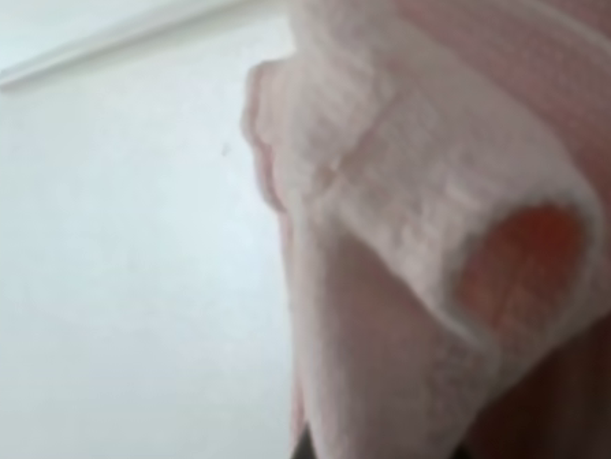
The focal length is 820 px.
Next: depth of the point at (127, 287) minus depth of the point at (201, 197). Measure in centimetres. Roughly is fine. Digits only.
6
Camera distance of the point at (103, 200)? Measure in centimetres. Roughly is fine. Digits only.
31
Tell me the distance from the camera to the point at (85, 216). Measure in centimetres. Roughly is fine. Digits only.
32
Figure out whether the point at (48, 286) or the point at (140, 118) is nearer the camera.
point at (140, 118)
